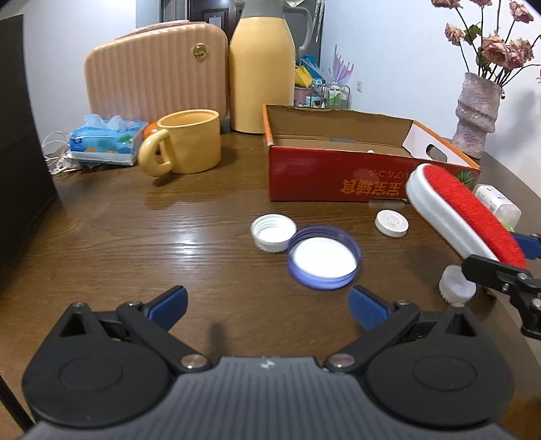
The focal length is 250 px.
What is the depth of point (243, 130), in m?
0.504
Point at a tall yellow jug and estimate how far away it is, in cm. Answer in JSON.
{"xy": [262, 68], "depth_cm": 42.1}
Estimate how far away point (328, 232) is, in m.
0.254
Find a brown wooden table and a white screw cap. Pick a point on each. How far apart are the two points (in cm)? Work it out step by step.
Brown wooden table: at (135, 237), depth: about 25.2 cm
White screw cap: at (272, 233), depth: about 24.2 cm
Offset in the image plane: about 15.0 cm
Depth offset = 25.2 - 24.2 = 1.0 cm
Total distance = sqrt(offset in the image plane^2 + depth offset^2) = sqrt(15.0^2 + 1.0^2) = 15.0 cm
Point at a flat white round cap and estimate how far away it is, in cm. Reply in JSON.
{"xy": [392, 223], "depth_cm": 26.7}
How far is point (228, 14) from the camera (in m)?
3.272
